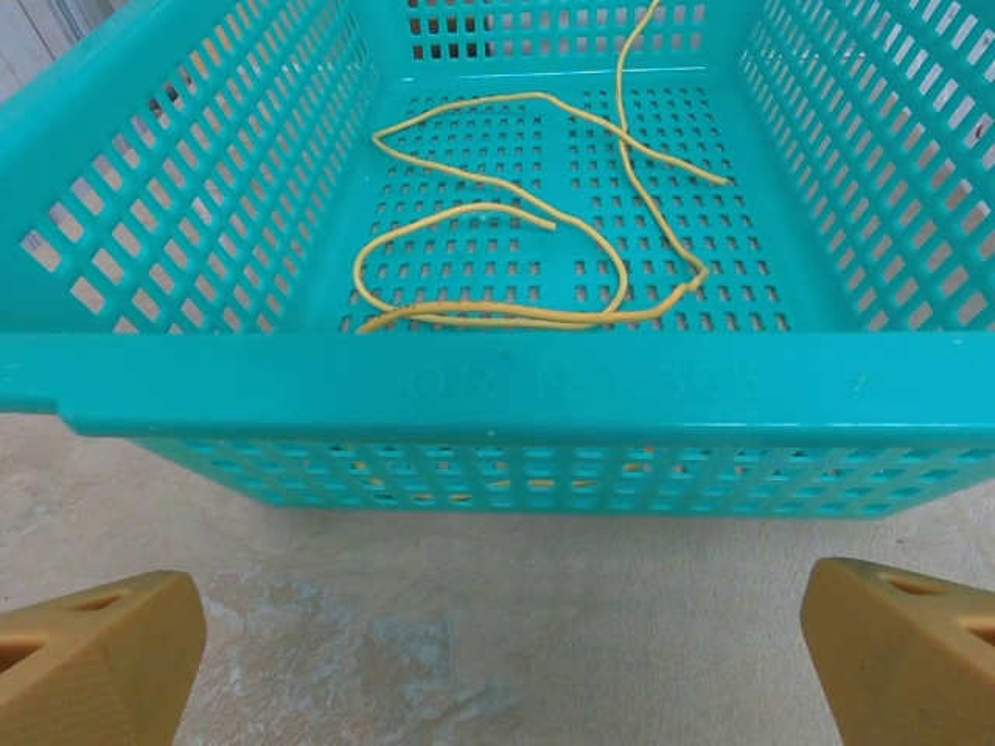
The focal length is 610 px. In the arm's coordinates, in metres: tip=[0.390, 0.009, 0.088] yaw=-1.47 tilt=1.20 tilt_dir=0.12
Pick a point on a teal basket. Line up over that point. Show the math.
Teal basket: pixel (198, 185)
Going straight down, the gripper lands at: (512, 710)
Error right in the picture: about -0.093 m
Error up in the picture: about 0.130 m
Picture right, in the arm's axes = (cos(yaw), sin(yaw)) = (cos(-1.47), sin(-1.47)) = (0.101, -0.995)
Picture up, in the arm's axes = (-sin(yaw), cos(yaw)) = (0.995, 0.101)
Move = error right * picture right + error up * picture up = -0.093 * (0.101, -0.995) + 0.130 * (0.995, 0.101) = (0.120, 0.106) m
Target = tip + move = (0.390, 0.009) + (0.120, 0.106) = (0.510, 0.115) m
Distance to move = sqrt(0.120^2 + 0.106^2) = 0.160 m
Lined up already (within 0.02 m)? 0.160 >= 0.02, so no
